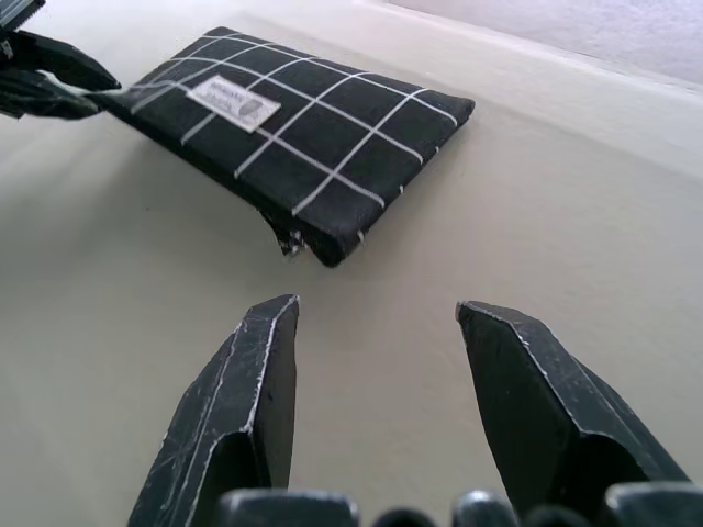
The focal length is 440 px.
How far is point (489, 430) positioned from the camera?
0.082 metres

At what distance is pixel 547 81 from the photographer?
0.813 feet

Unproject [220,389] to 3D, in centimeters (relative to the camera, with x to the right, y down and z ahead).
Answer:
(-1.8, 1.8, 6.3)

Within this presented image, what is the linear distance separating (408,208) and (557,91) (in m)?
0.112

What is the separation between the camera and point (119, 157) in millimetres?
294

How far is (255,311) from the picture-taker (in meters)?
0.080

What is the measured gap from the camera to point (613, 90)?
0.234 metres

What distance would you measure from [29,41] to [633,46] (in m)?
0.365

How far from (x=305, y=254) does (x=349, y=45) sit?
17.3 centimetres

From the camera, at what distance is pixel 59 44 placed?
10.85 inches

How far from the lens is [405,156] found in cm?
21.4

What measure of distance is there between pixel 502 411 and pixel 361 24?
315 millimetres

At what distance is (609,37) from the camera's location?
25.5 centimetres

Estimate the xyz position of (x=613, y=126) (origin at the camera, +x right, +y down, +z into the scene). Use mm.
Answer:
(139, -71, 223)

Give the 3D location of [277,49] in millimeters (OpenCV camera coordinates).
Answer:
(-45, -141, 283)

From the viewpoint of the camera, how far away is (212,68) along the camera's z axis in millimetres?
275

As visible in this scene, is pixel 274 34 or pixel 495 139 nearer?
pixel 495 139

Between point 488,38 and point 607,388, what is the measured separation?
275 mm

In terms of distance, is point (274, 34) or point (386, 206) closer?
point (386, 206)

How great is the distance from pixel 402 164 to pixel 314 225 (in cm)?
5.6
